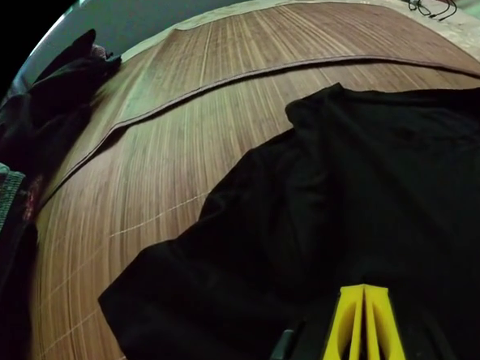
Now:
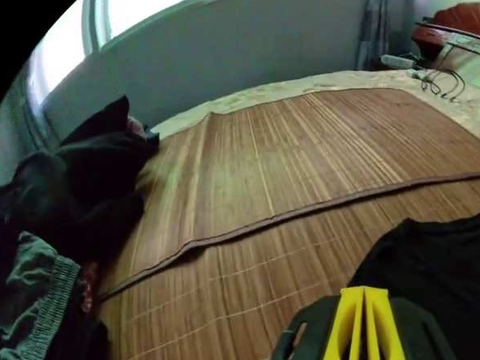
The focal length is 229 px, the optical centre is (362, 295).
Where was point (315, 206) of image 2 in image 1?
[245, 74]
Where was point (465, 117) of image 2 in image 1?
[452, 33]
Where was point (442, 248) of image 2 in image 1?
[387, 107]
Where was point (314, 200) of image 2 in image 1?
[246, 71]
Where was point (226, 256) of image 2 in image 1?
[144, 130]
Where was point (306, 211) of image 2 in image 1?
[235, 79]
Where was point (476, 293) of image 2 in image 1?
[427, 153]
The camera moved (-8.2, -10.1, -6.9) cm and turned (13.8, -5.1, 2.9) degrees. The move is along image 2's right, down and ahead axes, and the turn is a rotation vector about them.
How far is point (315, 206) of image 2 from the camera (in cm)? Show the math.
In image 1: (245, 74)
Lens distortion: too large to triangulate
Depth by eye ≈ 36.4 cm
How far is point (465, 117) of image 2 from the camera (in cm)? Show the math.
In image 1: (452, 33)
Lens distortion: too large to triangulate
Depth by eye ≈ 64.6 cm
